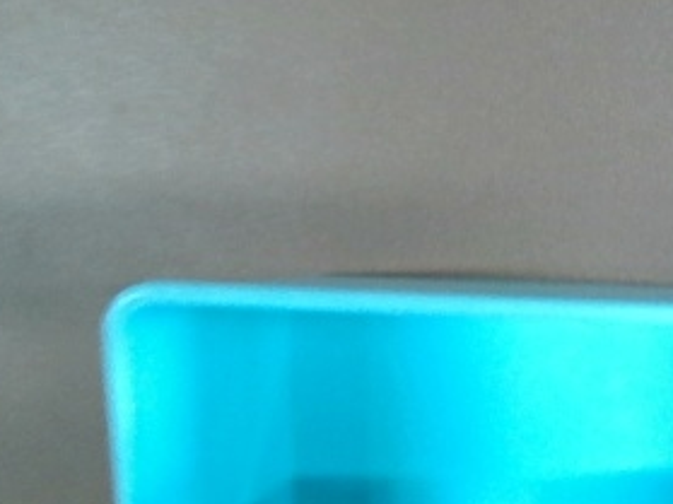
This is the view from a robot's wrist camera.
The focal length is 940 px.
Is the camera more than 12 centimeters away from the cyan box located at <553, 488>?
yes
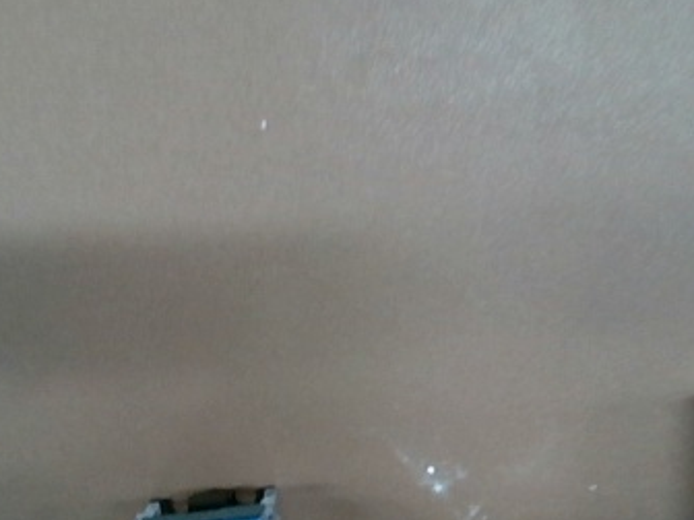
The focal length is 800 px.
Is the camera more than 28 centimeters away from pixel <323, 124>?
no
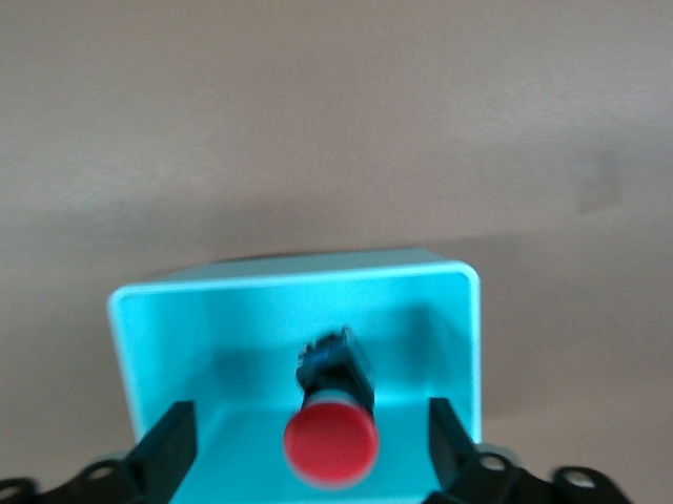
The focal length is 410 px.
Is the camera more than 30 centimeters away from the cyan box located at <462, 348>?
no
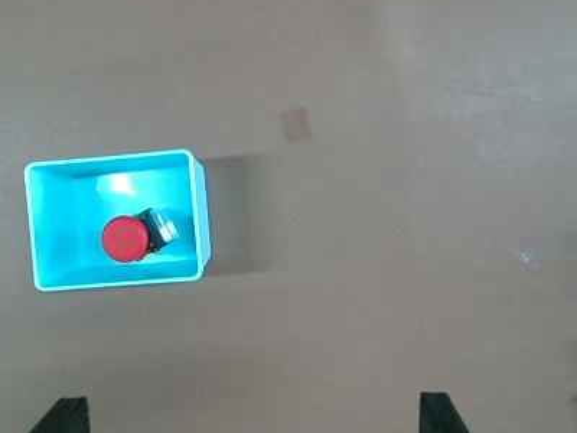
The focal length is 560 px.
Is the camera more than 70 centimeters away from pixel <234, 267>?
no
